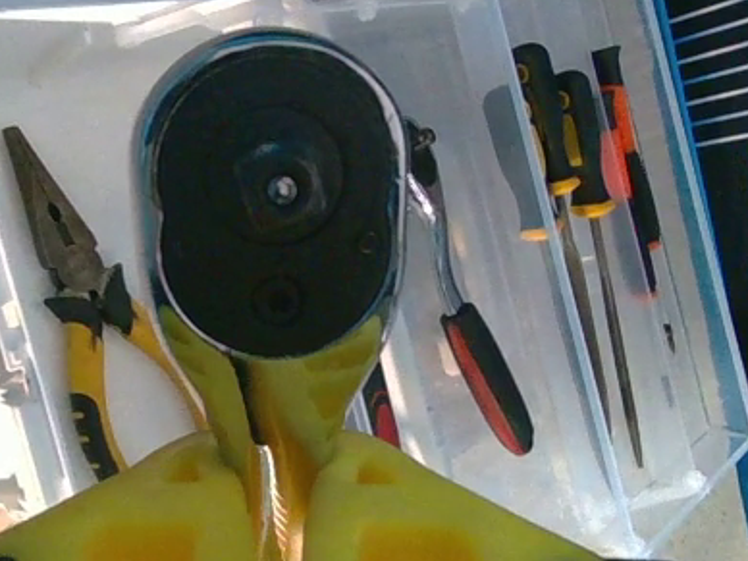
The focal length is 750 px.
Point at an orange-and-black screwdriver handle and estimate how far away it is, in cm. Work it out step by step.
Position in the image: (642, 207)
Edge pixels: (605, 49), (651, 249)
Apparent size = sqrt((651 - 605)^2 + (249 - 49)^2) = 205 px
Actual size: about 9.1 cm
Depth = focal length * actual size / apparent size = 750 * 9.1 / 205 = 33.3 cm
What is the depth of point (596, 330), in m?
0.312
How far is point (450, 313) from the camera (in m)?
0.306
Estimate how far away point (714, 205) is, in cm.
64.2
